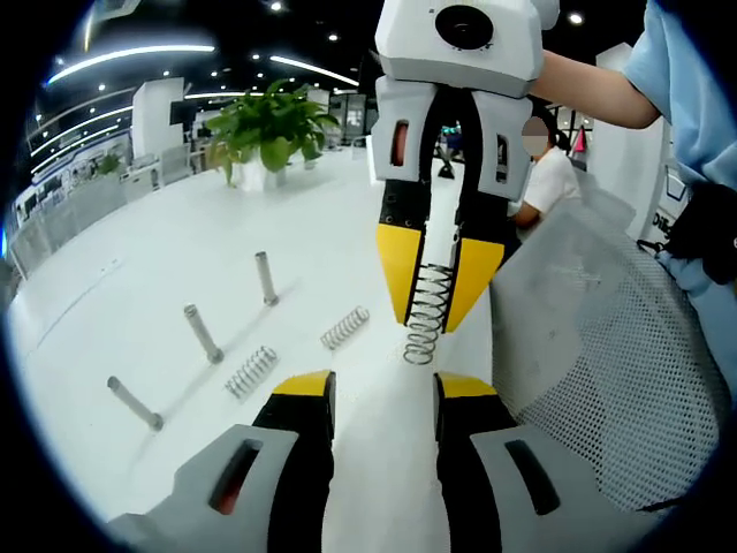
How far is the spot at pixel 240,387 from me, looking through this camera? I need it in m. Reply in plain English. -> The z-distance from the camera to the spot at pixel 240,387 is 0.152 m.
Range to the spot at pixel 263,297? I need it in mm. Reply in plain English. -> Measured from the camera, the spot at pixel 263,297 is 245 mm away.
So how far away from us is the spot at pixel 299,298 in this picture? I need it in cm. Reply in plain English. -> The range from the camera to the spot at pixel 299,298 is 25.0 cm.
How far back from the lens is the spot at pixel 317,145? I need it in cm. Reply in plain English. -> Seen from the camera, the spot at pixel 317,145 lies at a depth of 60.0 cm.
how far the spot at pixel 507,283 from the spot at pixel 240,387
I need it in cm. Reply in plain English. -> Measured in 3D, the distance from the spot at pixel 507,283 to the spot at pixel 240,387 is 30.6 cm.
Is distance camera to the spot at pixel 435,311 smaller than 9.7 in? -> Yes
